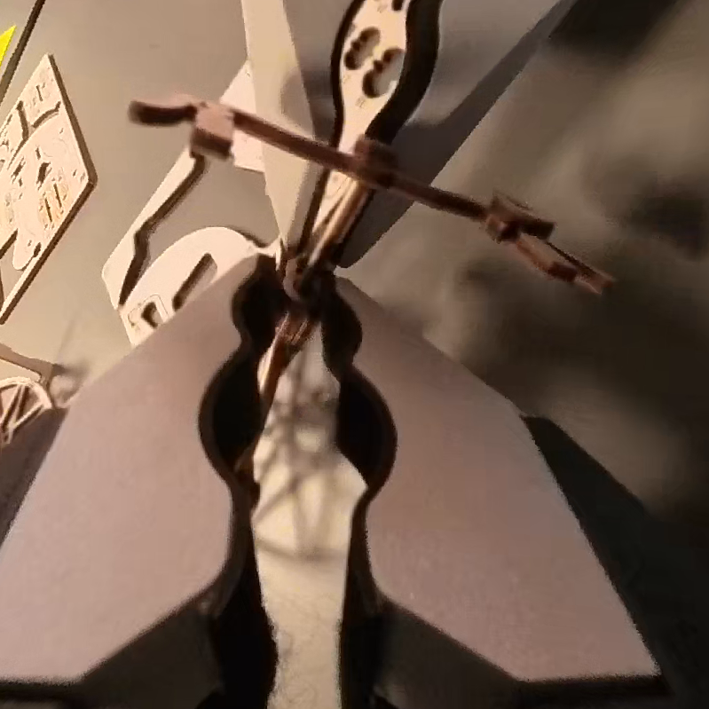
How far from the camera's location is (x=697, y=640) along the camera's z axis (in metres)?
0.07

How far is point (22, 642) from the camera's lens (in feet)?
0.21

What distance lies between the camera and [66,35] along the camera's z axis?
41.3cm

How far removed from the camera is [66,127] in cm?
35.6

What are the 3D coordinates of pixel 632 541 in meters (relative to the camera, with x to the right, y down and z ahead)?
(0.030, 0.020, 0.080)

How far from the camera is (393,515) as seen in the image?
81 mm

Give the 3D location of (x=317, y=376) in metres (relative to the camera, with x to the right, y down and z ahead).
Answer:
(-0.010, 0.005, 0.183)

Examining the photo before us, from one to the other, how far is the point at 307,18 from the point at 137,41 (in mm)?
258

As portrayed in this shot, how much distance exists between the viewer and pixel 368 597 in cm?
7.7

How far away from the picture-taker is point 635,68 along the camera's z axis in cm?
14.9

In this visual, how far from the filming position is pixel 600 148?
0.15 metres

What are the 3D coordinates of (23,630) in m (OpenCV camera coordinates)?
(-0.032, 0.026, 0.066)

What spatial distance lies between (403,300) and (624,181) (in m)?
0.05

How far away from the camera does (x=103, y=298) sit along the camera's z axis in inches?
10.93
